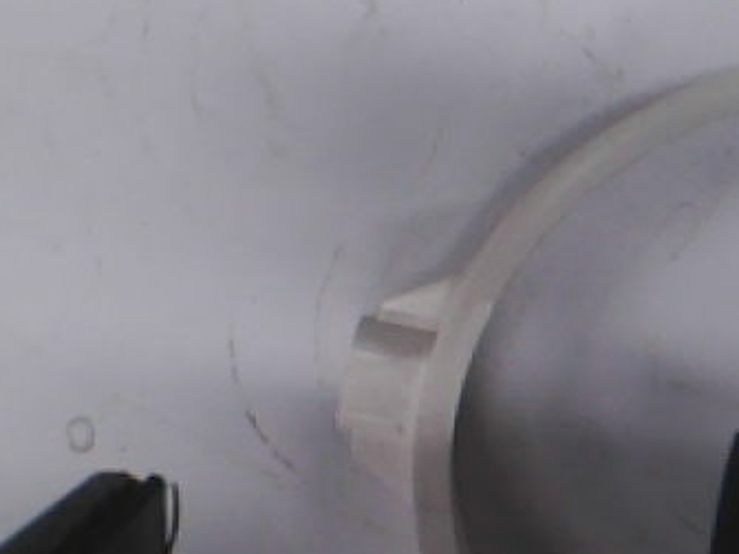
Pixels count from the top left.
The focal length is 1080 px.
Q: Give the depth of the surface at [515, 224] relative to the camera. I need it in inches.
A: 6.2 in
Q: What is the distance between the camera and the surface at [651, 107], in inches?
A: 6.4 in
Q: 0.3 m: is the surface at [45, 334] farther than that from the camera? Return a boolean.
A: false
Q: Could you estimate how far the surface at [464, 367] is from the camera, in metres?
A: 0.157 m
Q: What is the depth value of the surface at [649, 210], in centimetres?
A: 17.0 cm
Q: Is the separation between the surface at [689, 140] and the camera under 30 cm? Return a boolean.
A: true
